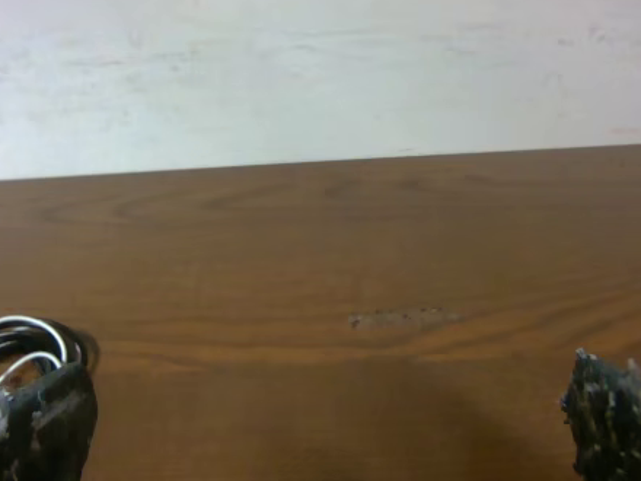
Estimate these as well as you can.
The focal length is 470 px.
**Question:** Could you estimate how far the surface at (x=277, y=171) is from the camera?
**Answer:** ~59.0 cm.

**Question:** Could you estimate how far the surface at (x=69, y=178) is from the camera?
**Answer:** ~61.2 cm.

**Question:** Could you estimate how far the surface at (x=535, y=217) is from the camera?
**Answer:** ~46.2 cm.

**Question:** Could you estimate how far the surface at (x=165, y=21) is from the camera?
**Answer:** ~51.4 cm.

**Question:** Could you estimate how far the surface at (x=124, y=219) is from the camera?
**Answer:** ~50.9 cm.

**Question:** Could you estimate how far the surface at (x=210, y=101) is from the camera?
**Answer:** ~55.9 cm.

